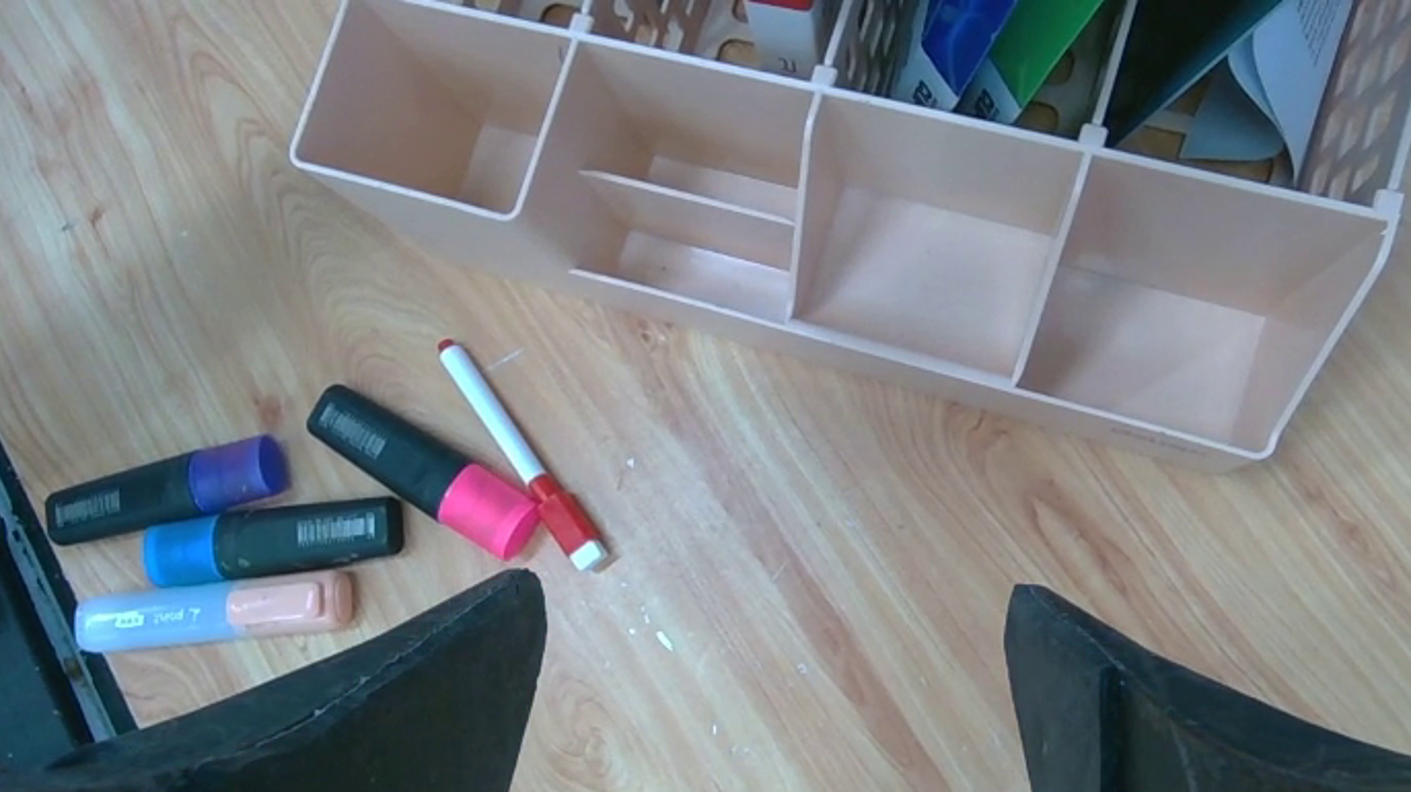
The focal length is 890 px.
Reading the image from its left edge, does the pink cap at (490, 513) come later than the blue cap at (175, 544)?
yes
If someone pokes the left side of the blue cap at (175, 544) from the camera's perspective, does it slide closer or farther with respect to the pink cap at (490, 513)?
closer
